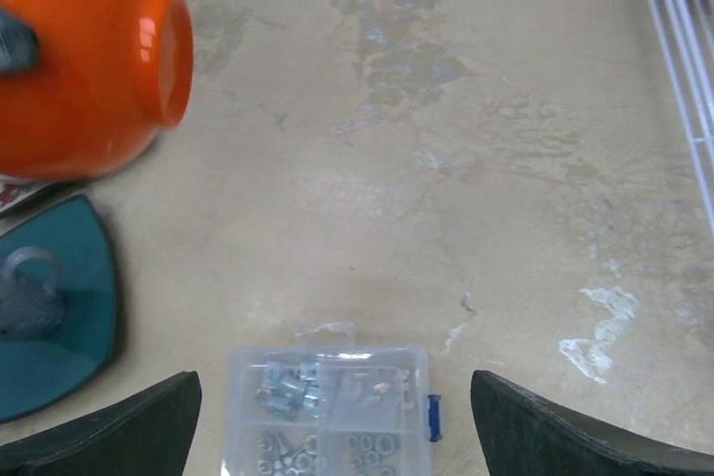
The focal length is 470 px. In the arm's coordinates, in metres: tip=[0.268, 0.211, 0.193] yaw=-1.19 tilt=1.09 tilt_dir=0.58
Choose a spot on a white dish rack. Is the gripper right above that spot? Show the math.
White dish rack: at (703, 27)
Spot straight below the gripper: (415, 394)
Error right in the image ≈ 0.204 m
Error up in the image ≈ 0.235 m
Image right, in the arm's axes = (cos(yaw), sin(yaw)) = (cos(-1.19), sin(-1.19)) = (0.372, -0.928)
Image up, in the arm's axes = (-sin(yaw), cos(yaw)) = (0.928, 0.372)
Move = error right × image right + error up × image up = 0.204 × (0.372, -0.928) + 0.235 × (0.928, 0.372) = (0.294, -0.102) m
Target = tip + move = (0.268, 0.211) + (0.294, -0.102) = (0.562, 0.109) m
Distance to move = √(0.294² + (-0.102)²) = 0.311 m
Lined up (within 0.02 m)? 0.311 ≥ 0.02, so no
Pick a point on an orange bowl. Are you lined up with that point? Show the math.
Orange bowl: at (58, 122)
Spot straight below the gripper: (415, 394)
Error right in the image ≈ -0.074 m
Error up in the image ≈ 0.077 m
Image right, in the arm's axes = (cos(yaw), sin(yaw)) = (cos(-1.19), sin(-1.19)) = (0.372, -0.928)
Image up, in the arm's axes = (-sin(yaw), cos(yaw)) = (0.928, 0.372)
Move = error right × image right + error up × image up = -0.074 × (0.372, -0.928) + 0.077 × (0.928, 0.372) = (0.044, 0.097) m
Target = tip + move = (0.268, 0.211) + (0.044, 0.097) = (0.312, 0.308) m
Distance to move = √(0.044² + 0.097²) = 0.107 m
Lined up (within 0.02 m)? 0.107 ≥ 0.02, so no
